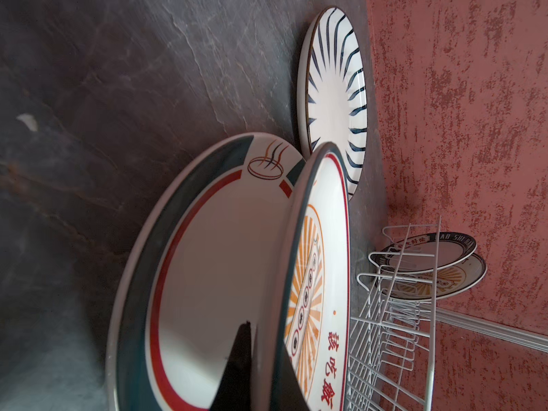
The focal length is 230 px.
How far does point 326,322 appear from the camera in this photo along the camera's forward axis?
213mm

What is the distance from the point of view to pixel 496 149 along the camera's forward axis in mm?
475

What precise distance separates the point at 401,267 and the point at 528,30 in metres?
0.388

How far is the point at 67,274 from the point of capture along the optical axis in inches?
3.38

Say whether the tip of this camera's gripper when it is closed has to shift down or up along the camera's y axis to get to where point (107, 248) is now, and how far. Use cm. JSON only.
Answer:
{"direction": "up", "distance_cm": 3.3}

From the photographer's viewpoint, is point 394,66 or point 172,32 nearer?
point 172,32

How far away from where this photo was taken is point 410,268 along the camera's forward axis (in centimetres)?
46.6

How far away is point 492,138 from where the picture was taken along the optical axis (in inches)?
18.39

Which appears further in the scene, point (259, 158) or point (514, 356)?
point (514, 356)

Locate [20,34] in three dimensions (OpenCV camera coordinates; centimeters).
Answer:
(-8.6, -5.4, 7.2)

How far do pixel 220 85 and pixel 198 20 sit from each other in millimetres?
33

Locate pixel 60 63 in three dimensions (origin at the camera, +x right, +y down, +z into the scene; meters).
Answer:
(-0.080, -0.050, 0.081)

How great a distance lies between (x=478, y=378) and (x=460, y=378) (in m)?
0.047

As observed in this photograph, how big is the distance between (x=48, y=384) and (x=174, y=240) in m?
0.067

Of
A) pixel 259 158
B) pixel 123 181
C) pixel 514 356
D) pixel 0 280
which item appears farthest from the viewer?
pixel 514 356

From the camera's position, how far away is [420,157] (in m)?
0.550

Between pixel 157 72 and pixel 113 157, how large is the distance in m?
0.046

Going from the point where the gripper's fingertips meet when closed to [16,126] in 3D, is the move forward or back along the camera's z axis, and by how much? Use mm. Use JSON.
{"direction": "back", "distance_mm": 22}

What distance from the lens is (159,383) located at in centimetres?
10.5

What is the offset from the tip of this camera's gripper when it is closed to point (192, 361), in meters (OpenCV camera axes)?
(-0.037, 0.028, 0.028)

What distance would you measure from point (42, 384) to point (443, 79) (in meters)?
0.601

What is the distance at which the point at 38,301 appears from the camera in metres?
0.079

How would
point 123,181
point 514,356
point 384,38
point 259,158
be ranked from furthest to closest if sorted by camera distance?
point 514,356, point 384,38, point 259,158, point 123,181

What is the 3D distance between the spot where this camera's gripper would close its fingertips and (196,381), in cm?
6.0

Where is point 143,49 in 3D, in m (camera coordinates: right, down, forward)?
(-0.062, -0.069, 0.105)

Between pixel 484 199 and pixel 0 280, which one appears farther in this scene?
pixel 484 199

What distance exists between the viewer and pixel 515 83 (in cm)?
40.4
